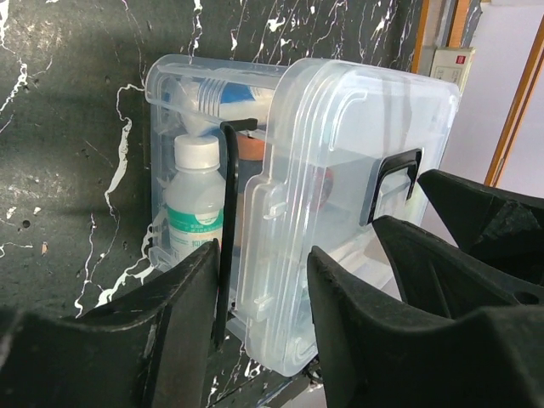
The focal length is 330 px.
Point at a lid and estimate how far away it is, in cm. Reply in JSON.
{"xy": [197, 153], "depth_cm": 20.4}
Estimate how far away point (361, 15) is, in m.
0.363
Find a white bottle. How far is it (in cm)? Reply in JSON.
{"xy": [195, 193], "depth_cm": 21.4}
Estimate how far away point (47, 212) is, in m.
0.186
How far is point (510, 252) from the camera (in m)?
0.225
